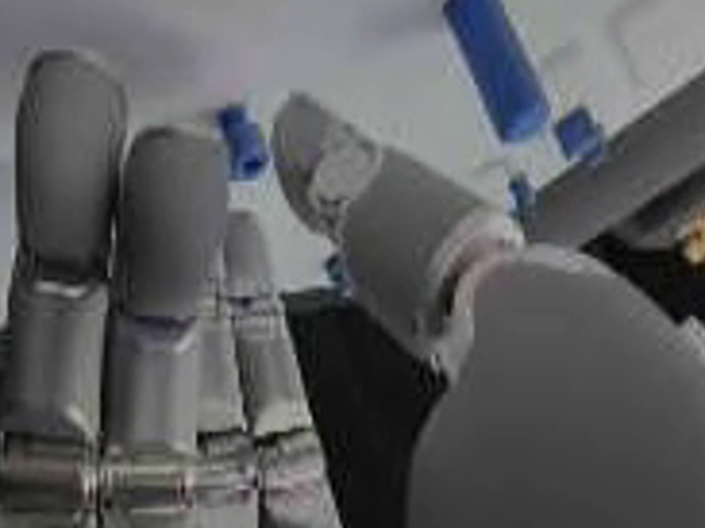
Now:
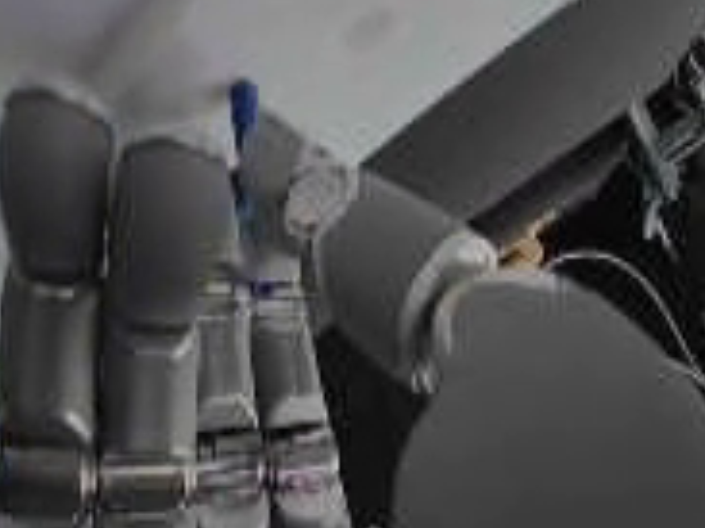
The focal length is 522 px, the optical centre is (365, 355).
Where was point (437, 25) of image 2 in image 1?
out of view
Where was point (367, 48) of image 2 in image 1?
out of view
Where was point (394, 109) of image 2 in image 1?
out of view
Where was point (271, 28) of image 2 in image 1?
out of view
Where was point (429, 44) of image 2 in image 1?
out of view
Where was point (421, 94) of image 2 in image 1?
out of view
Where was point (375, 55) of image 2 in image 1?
out of view
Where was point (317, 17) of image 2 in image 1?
out of view
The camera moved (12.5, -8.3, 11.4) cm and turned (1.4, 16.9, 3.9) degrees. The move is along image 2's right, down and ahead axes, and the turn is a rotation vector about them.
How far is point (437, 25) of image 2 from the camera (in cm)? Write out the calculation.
Same point in image 1: out of view, so can't triangulate
Depth ~ 17.0 cm
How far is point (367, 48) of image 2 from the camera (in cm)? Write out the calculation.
Same point in image 1: out of view, so can't triangulate
Depth ~ 15.9 cm
